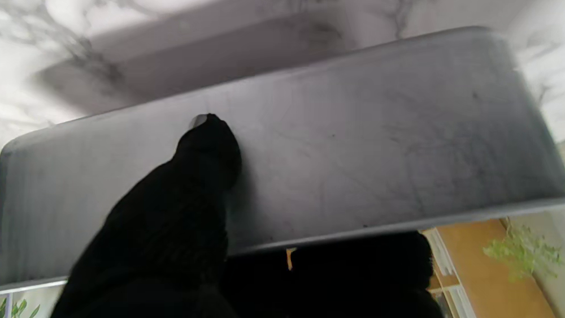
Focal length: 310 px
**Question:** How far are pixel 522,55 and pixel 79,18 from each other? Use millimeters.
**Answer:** ~239 mm

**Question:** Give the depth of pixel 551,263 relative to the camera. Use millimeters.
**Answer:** ~730 mm

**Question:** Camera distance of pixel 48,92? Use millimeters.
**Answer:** ~141 mm

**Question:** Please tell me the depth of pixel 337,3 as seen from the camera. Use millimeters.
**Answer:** ~128 mm

